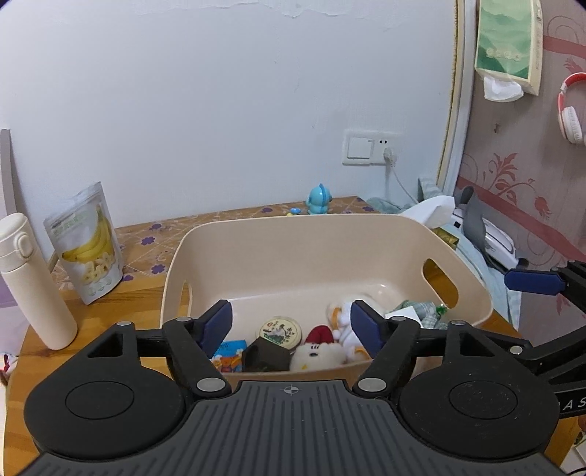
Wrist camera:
The spot at pixel [235, 194] to the spot at pixel [248, 272], how far? I need it in centimetres.
Looks like 29.7 cm.

For this image, determine the depth of the spot at pixel [235, 194]. I need it in centimetres.
About 60.2 cm from the camera.

Tell me if the spot at pixel [251, 186] is beyond 100 cm from the camera. (Y/N)
N.

whether the spot at pixel [411, 445] is farther from the viewer than the spot at pixel [248, 272]
(Y/N)
N.

Estimate how far the spot at pixel [411, 445] lies from the spot at pixel [405, 78] in the physical scene. I need it in centimetres.
About 77.9 cm apart.

Based on this photo, what's the distance between the spot at pixel [273, 75] and the spot at pixel [251, 260]? I need it in centimetres.
approx 39.4 cm

Tell which is farther away: the spot at pixel [405, 78] or the spot at pixel [251, 260].
The spot at pixel [405, 78] lies farther out.

